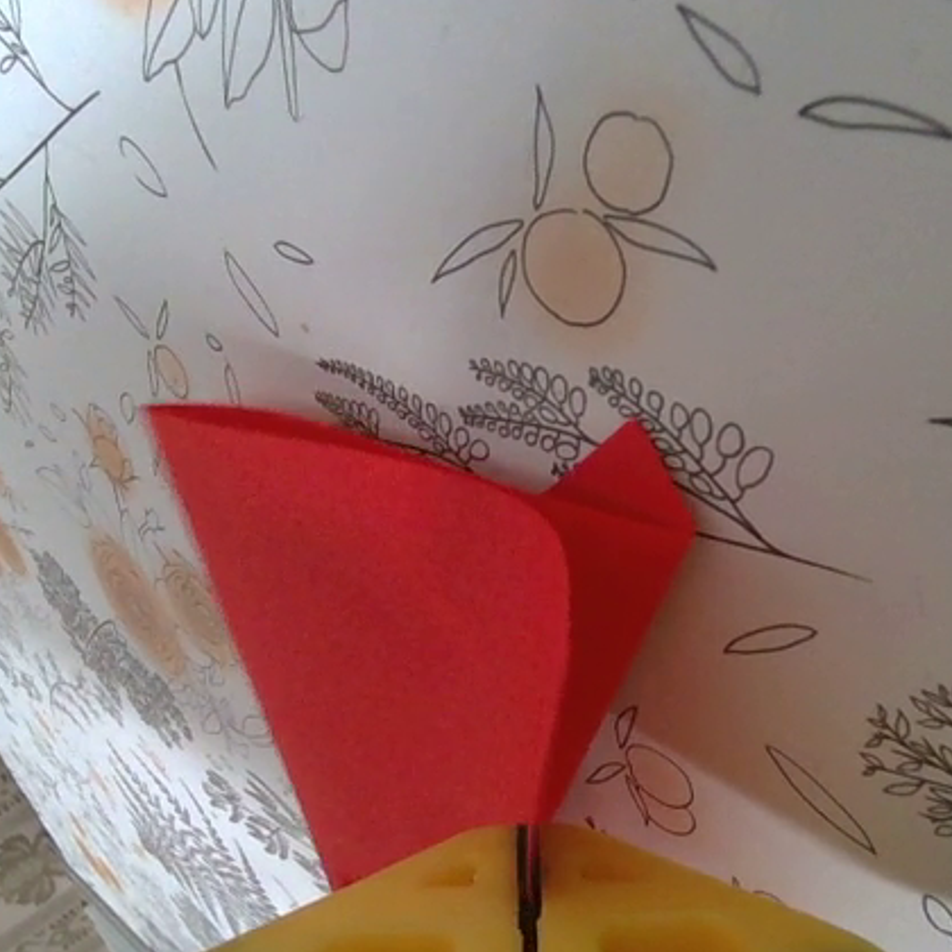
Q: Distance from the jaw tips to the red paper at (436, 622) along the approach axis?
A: 1 inch.
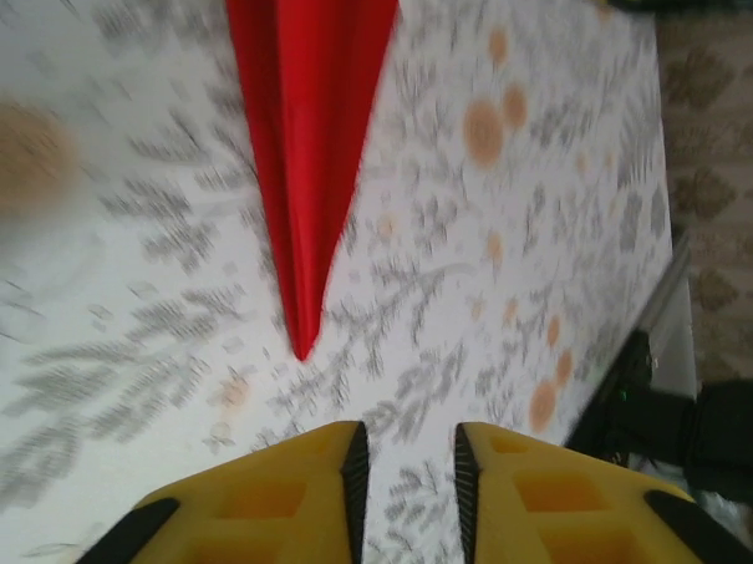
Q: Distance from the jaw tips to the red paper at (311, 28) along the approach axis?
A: 5 inches.
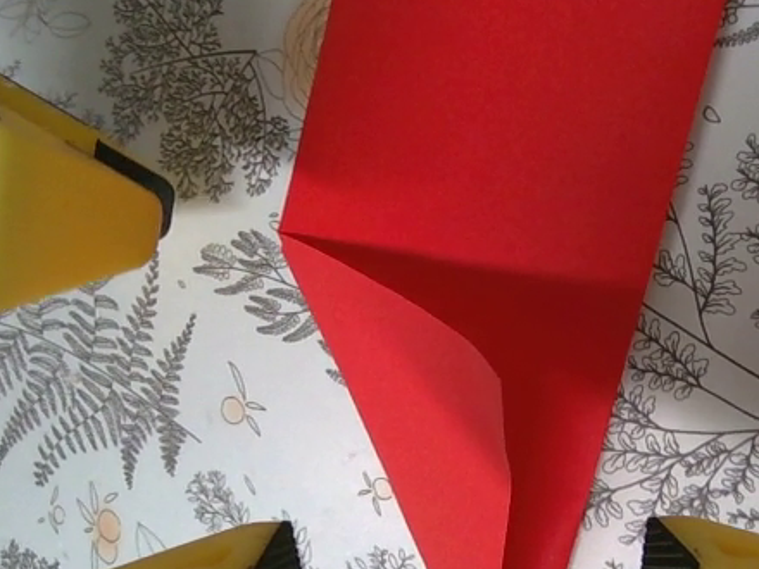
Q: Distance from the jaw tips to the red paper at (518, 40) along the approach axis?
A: 4 inches.
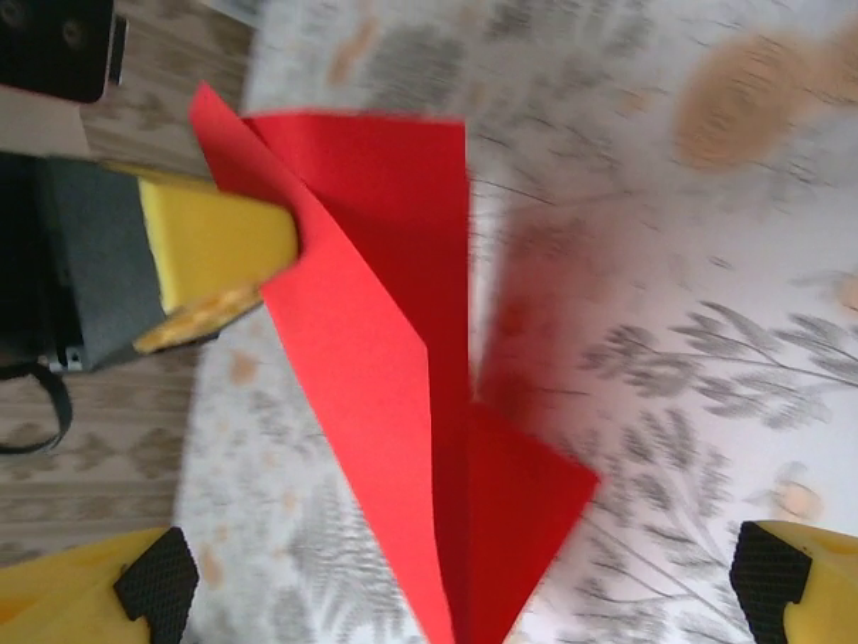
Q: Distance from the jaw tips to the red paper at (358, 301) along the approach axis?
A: 3 inches.
